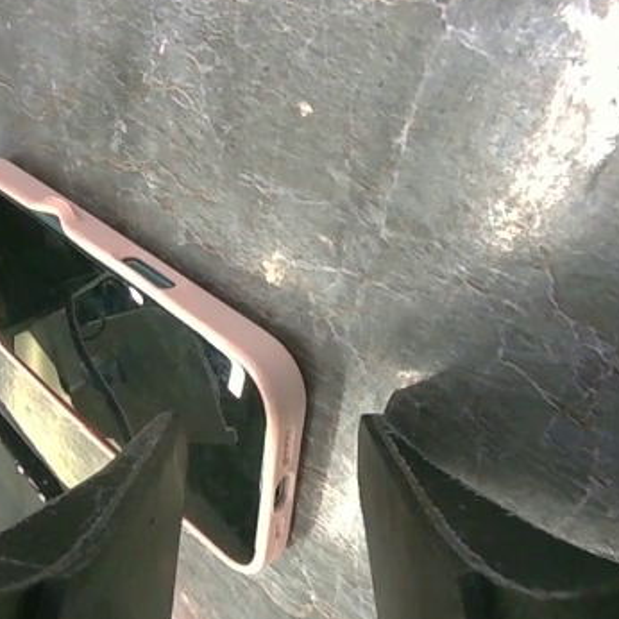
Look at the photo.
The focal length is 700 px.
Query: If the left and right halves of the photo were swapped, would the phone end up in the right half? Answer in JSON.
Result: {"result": "yes"}
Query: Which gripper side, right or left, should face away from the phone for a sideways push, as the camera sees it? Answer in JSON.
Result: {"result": "right"}
